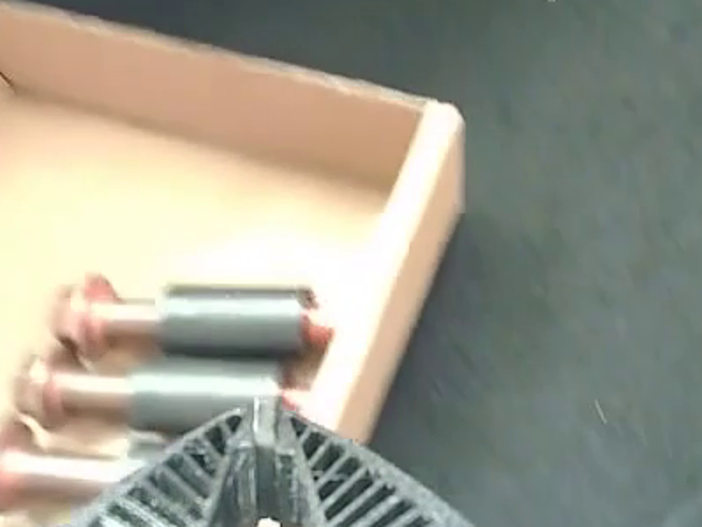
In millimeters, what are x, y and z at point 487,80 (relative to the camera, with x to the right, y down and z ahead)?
(56, -76, 335)

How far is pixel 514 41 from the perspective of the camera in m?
0.341

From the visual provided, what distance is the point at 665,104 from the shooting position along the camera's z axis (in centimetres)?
32.1

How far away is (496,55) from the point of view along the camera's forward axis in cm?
34.0

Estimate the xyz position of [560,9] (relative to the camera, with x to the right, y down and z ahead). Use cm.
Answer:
(8.8, -10.7, 34.6)

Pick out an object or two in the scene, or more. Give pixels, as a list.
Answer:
- open cardboard box (413,228)

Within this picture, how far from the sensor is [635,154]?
314 mm

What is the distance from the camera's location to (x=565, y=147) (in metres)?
0.318

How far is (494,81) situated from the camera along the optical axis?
33.4 centimetres

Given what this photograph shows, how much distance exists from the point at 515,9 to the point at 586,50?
1.41 inches

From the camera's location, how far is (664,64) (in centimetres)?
32.9

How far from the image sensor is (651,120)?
0.319 meters
